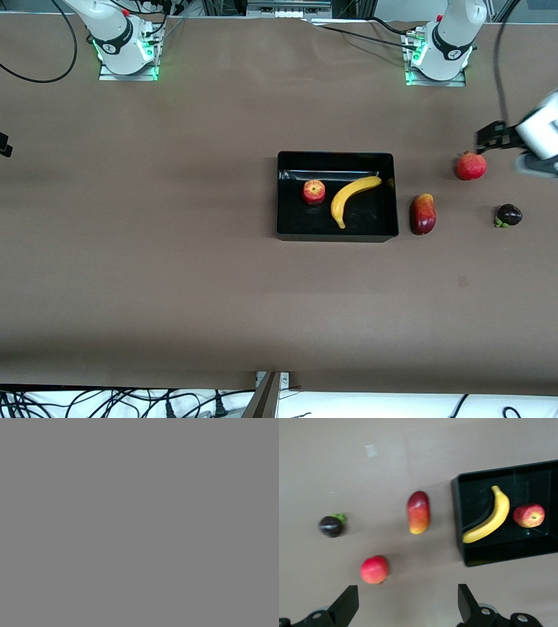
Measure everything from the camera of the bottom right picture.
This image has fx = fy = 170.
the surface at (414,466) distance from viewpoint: 46.9 centimeters
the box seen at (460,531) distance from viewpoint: 43.5 centimeters
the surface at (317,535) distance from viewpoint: 49.9 centimeters
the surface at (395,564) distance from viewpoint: 53.6 centimeters
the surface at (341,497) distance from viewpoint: 47.7 centimeters
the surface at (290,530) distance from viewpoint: 49.1 centimeters
